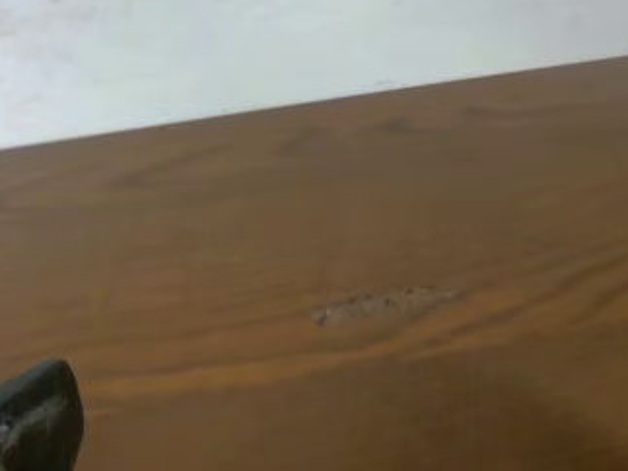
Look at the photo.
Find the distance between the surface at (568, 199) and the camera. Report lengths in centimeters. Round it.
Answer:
41
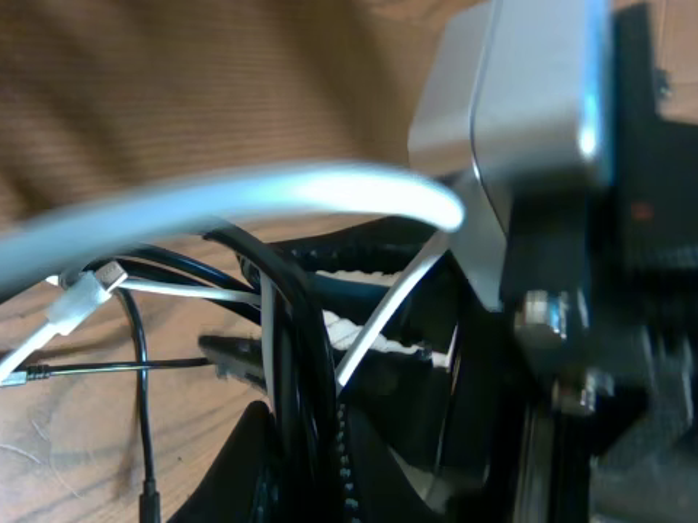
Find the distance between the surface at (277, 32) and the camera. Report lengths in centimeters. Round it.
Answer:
30
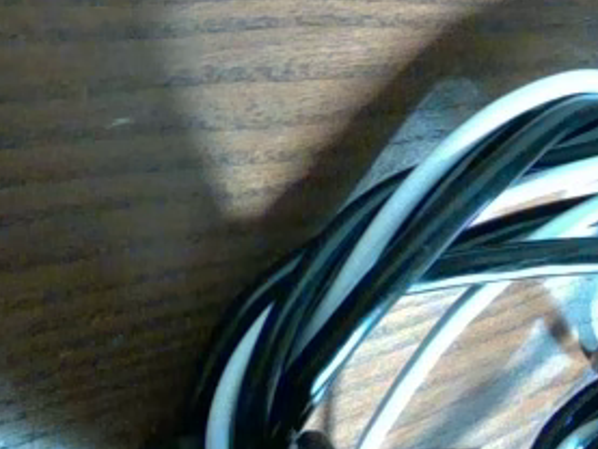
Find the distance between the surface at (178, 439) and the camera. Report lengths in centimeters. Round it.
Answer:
9
